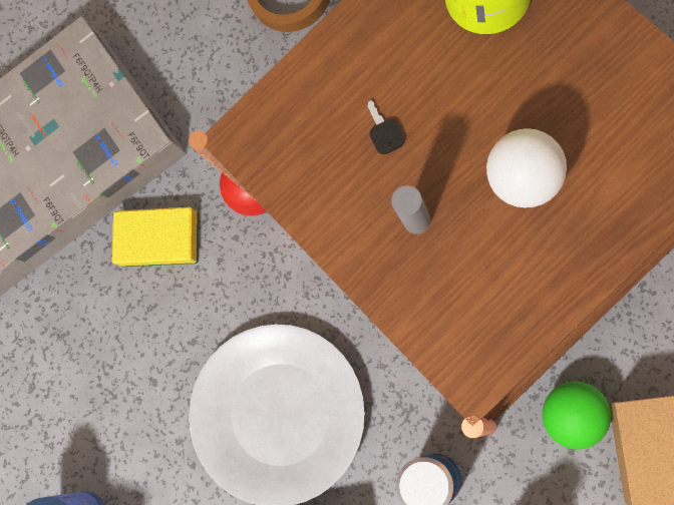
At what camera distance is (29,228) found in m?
1.113

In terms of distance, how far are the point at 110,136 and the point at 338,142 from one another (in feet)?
1.406

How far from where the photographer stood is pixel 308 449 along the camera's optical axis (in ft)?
3.492

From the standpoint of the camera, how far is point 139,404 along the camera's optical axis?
1112mm

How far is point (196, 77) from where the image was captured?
3.831 feet

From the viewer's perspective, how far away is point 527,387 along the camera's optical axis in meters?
1.020

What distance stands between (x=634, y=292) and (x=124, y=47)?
65.4 centimetres

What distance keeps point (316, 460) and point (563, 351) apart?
285 millimetres

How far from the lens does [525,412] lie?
1033 mm

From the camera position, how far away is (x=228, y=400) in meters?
1.088

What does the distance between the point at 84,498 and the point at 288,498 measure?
222mm

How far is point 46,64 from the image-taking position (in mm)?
1144

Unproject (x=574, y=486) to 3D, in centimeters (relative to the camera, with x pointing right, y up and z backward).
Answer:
(24.3, -24.0, -101.1)

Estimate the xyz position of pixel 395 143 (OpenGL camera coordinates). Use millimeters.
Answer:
(45, 83, -759)

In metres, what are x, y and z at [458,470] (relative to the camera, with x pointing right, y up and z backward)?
(0.125, -0.224, -1.015)

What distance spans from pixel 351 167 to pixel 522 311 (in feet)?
0.559

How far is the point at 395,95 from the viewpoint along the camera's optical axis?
0.770m
